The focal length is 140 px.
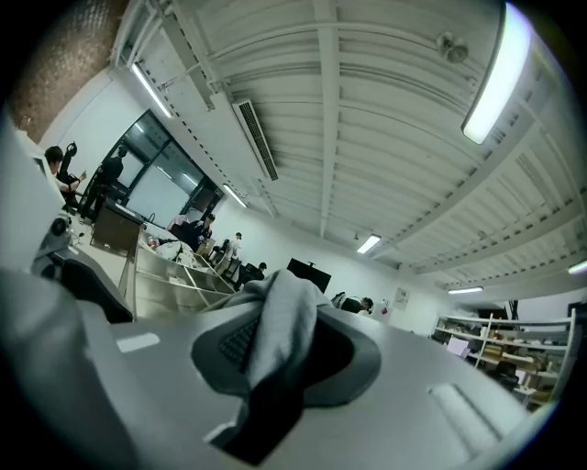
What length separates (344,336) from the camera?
58 millimetres

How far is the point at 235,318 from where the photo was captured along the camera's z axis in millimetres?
62
